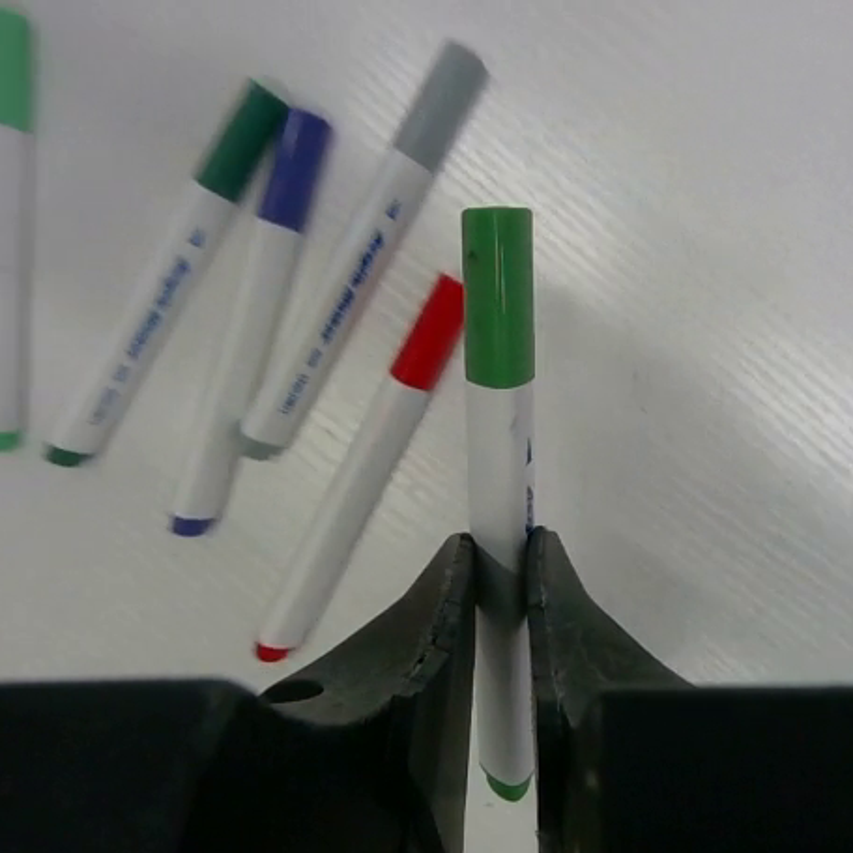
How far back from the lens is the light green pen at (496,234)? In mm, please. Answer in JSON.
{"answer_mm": 121}
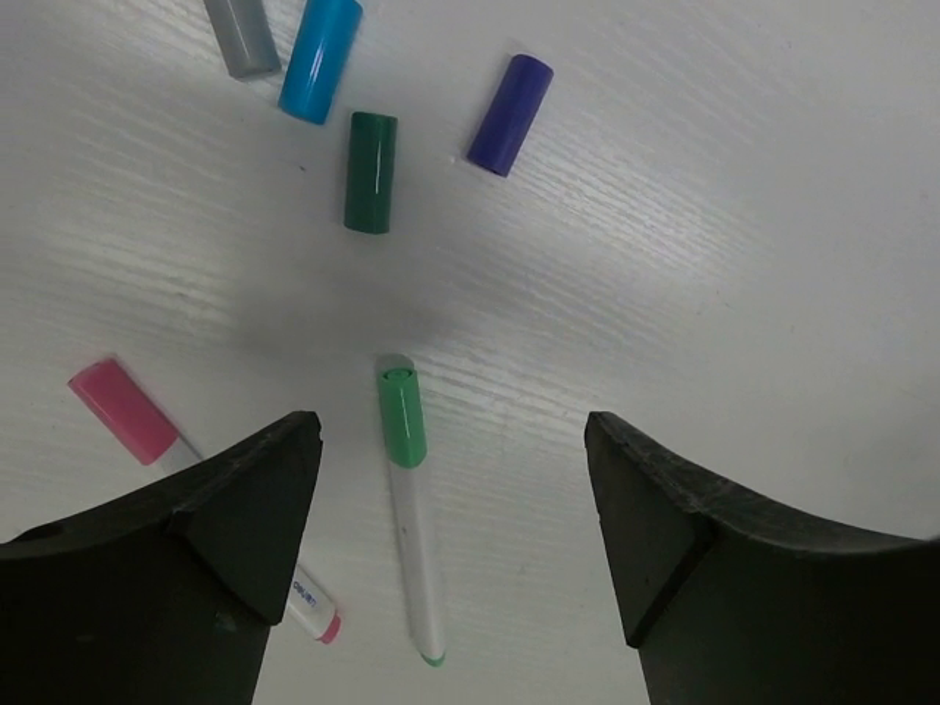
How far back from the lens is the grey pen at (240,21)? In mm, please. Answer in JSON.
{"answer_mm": 132}
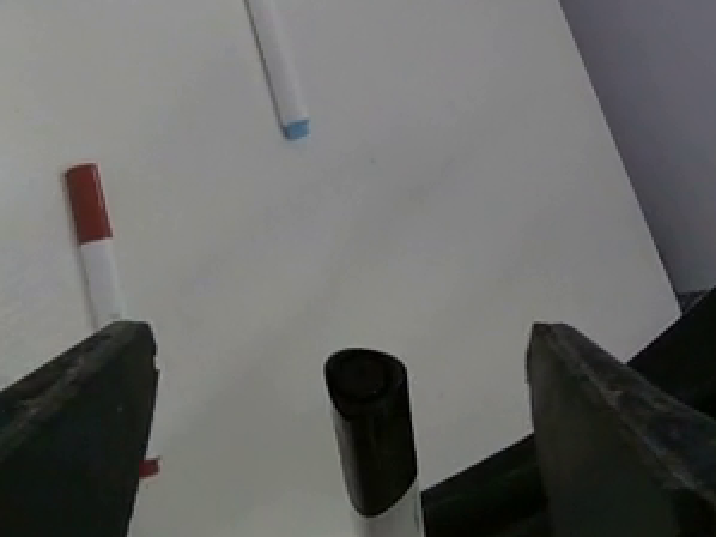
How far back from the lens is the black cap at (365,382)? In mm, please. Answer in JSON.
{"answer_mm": 139}
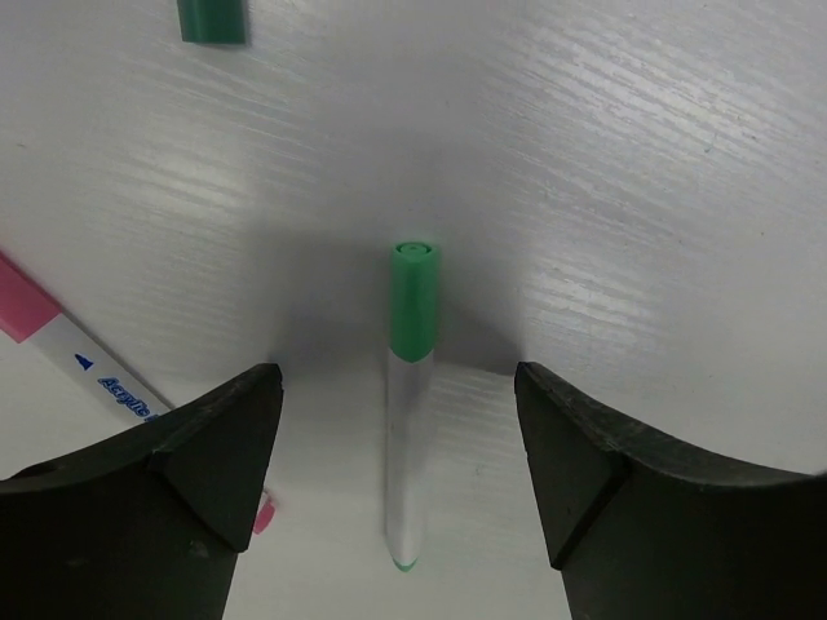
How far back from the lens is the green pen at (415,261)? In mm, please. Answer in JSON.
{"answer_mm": 128}
